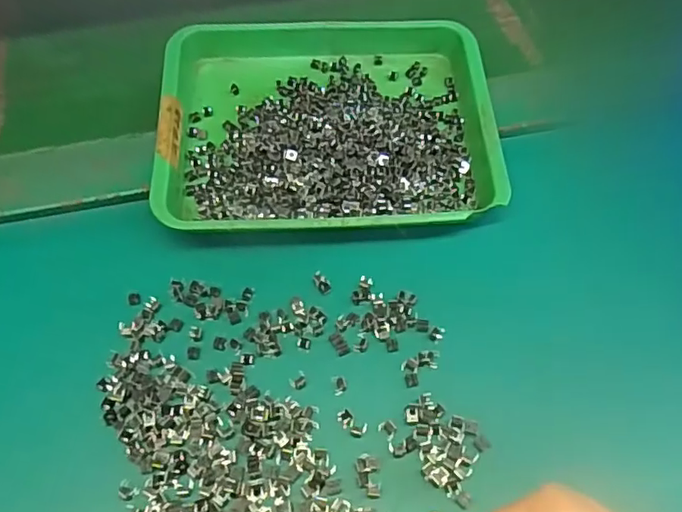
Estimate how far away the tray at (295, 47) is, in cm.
38.6
